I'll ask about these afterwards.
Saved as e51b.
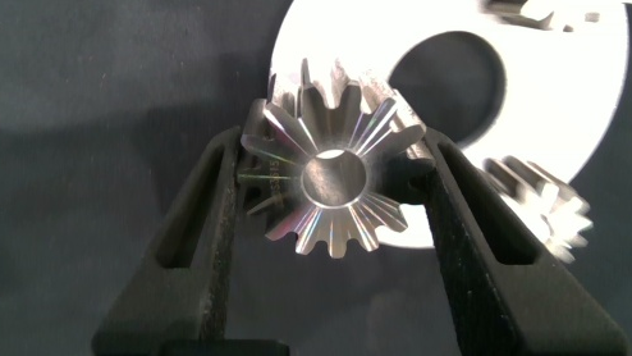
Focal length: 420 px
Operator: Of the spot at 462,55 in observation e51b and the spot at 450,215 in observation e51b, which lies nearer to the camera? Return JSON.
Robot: {"answer": "spot at 450,215 in observation e51b"}
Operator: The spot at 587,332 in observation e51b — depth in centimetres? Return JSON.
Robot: {"answer_cm": 6.8}
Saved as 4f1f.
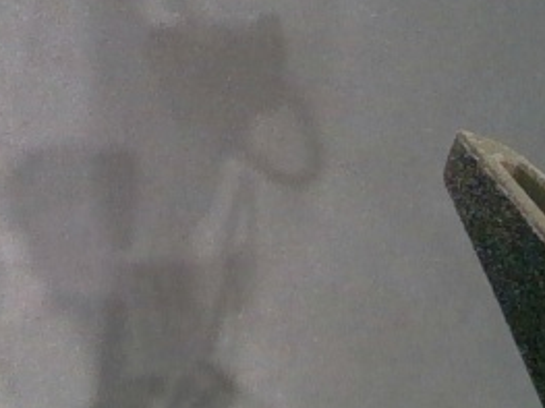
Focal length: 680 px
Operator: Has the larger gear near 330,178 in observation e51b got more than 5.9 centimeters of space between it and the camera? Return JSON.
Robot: {"answer": true}
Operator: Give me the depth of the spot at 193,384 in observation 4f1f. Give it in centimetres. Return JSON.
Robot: {"answer_cm": 32.7}
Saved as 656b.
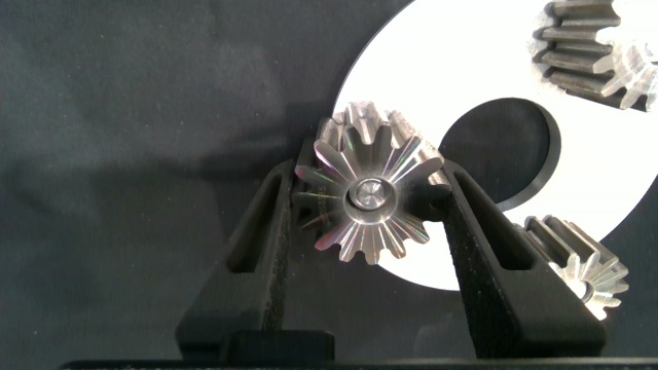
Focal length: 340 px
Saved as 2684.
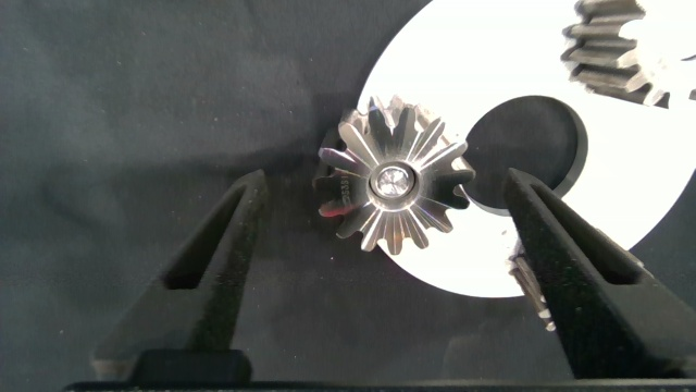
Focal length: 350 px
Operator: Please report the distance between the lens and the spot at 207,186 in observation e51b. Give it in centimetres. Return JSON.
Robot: {"answer_cm": 9.8}
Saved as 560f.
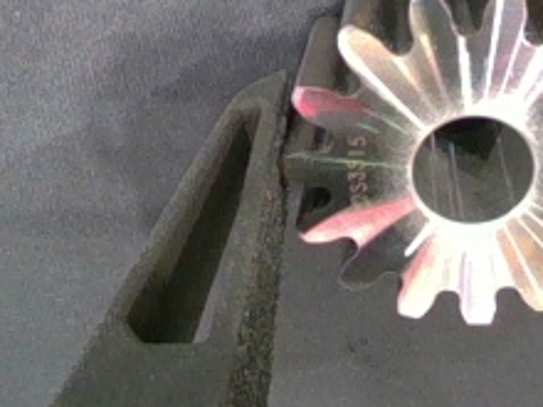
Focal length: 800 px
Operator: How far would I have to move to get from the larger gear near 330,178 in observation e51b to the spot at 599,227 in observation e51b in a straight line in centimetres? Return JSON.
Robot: {"answer_cm": 16.8}
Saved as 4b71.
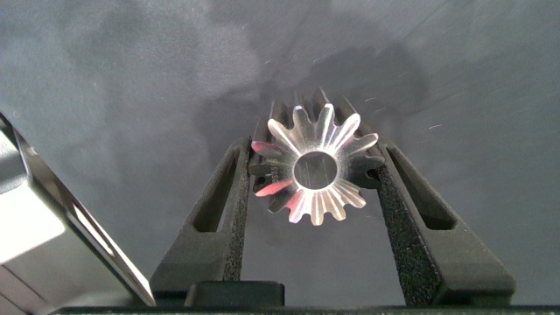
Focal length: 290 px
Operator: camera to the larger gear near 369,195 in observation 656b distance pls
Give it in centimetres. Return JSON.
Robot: {"answer_cm": 10.7}
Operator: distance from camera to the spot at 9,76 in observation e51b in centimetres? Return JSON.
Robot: {"answer_cm": 15.0}
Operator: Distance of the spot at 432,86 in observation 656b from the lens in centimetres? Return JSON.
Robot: {"answer_cm": 11.9}
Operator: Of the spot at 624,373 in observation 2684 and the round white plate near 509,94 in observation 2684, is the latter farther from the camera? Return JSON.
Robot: {"answer": true}
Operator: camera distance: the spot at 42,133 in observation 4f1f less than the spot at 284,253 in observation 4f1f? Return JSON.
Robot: {"answer": true}
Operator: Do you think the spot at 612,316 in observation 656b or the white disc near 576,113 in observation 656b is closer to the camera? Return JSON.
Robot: {"answer": "white disc near 576,113 in observation 656b"}
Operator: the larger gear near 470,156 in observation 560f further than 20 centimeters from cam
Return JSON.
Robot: {"answer": false}
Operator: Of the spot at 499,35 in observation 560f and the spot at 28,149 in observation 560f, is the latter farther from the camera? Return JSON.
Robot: {"answer": true}
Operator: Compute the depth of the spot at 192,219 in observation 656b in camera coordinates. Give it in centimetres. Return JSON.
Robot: {"answer_cm": 15.0}
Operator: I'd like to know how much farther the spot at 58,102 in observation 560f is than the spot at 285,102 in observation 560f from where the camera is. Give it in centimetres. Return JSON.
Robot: {"answer_cm": 2.7}
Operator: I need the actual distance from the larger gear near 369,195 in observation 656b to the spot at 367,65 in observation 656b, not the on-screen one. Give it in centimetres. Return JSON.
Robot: {"answer_cm": 4.6}
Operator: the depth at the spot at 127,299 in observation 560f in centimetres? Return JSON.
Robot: {"answer_cm": 8.5}
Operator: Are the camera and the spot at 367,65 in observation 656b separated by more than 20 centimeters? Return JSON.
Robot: {"answer": false}
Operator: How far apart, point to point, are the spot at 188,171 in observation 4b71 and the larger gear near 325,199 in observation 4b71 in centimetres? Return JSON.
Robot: {"answer_cm": 11.6}
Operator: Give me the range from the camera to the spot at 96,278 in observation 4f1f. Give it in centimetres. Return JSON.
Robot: {"answer_cm": 28.2}
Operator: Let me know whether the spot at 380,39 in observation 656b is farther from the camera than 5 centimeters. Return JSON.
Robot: {"answer": true}
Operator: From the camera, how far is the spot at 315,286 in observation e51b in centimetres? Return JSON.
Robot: {"answer_cm": 20.9}
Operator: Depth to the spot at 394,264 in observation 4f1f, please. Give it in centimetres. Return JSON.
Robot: {"answer_cm": 32.6}
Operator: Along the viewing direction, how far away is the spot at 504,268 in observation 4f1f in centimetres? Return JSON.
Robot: {"answer_cm": 11.6}
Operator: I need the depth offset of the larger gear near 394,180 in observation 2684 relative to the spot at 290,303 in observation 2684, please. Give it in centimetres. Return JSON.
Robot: {"answer_cm": -6.9}
